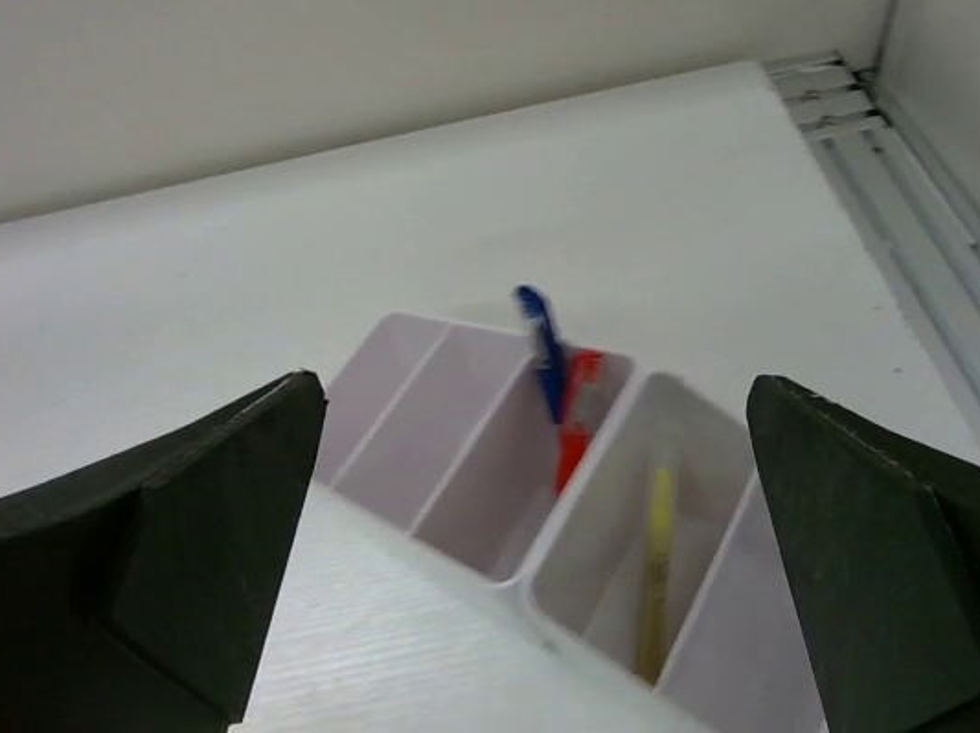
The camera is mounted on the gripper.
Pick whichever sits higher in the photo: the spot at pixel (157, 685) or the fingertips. the fingertips
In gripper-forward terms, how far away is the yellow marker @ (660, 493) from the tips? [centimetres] 4.1 cm
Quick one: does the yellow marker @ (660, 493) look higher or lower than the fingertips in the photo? lower
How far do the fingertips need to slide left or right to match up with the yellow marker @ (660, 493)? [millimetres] 49 mm right
